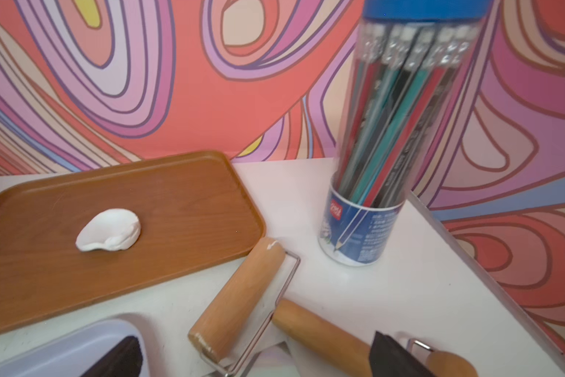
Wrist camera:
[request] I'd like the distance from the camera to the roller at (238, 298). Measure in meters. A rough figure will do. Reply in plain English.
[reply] Its depth is about 0.20 metres.
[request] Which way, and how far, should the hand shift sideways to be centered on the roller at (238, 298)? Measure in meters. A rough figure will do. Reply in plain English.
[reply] Probably 0.02 metres left.
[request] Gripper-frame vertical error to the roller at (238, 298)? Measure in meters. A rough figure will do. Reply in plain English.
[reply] Move 0.06 metres down.
